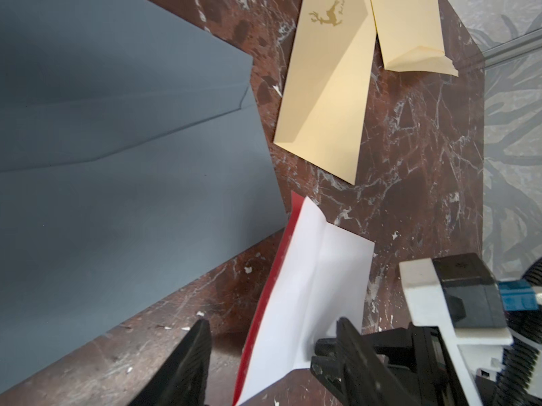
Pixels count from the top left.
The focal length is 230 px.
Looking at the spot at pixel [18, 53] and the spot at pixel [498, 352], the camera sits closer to the spot at pixel [18, 53].
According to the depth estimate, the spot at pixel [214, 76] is 16 cm from the camera.
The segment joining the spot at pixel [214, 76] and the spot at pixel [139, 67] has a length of 5 cm.
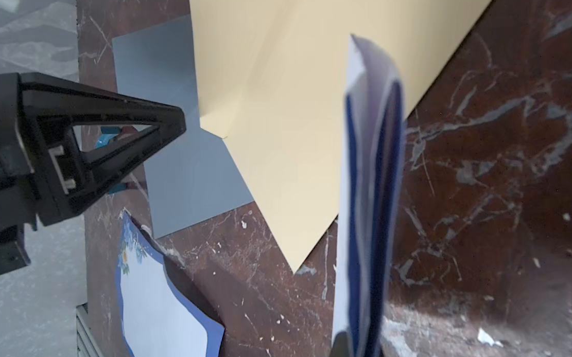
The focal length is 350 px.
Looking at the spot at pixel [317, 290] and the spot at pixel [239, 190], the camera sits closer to the spot at pixel [317, 290].
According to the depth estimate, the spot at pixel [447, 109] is 13 cm from the camera.
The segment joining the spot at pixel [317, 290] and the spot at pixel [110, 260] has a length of 43 cm.
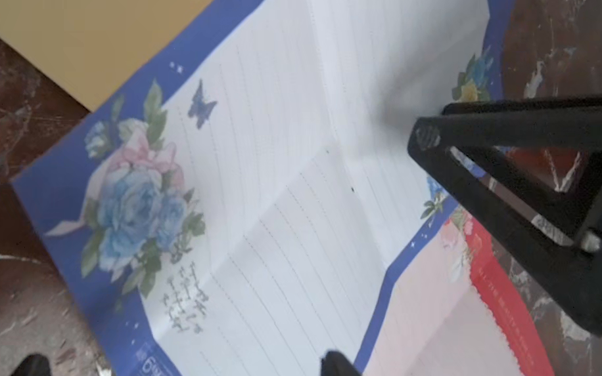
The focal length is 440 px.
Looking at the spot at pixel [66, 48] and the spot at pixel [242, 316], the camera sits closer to the spot at pixel [66, 48].
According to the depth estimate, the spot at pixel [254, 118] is 14 cm from the camera.
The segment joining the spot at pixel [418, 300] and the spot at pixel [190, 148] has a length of 18 cm.
